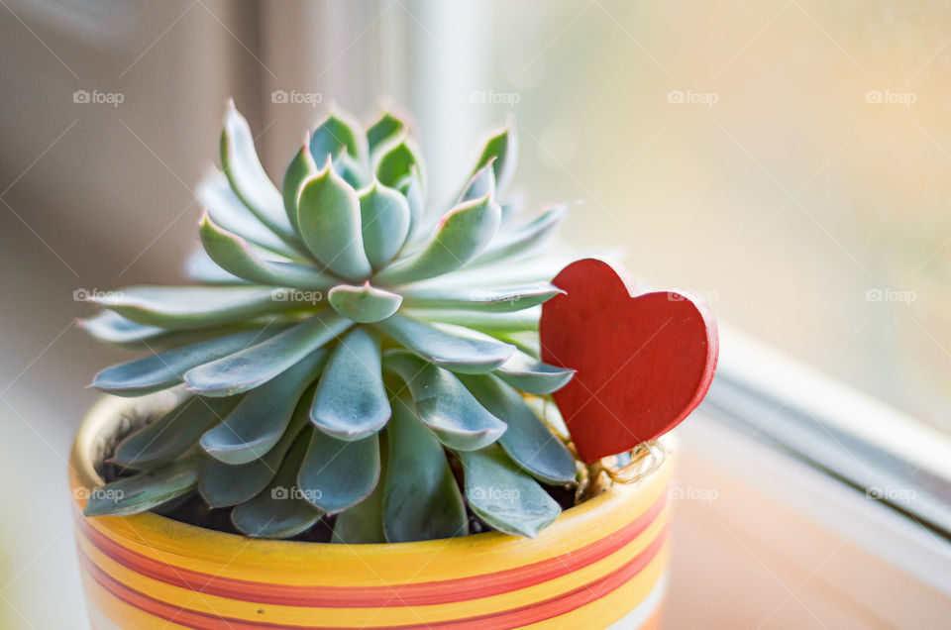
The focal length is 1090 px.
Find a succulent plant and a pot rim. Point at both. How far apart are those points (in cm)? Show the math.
Succulent plant: at (345, 350), depth ≈ 21.8 cm
Pot rim: at (178, 529), depth ≈ 20.4 cm
Difference across the image ≈ 4.5 cm
Depth difference = 21.8 − 20.4 = 1.4 cm
Distance = √(difference across the image² + depth difference²) = √(4.5² + 1.4²) = 4.7 cm
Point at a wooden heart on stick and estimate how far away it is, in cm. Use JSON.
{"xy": [625, 358], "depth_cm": 21.8}
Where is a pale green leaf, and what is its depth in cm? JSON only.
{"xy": [192, 305], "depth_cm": 22.9}
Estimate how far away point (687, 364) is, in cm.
20.6
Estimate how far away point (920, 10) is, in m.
0.27
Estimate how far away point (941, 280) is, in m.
0.27
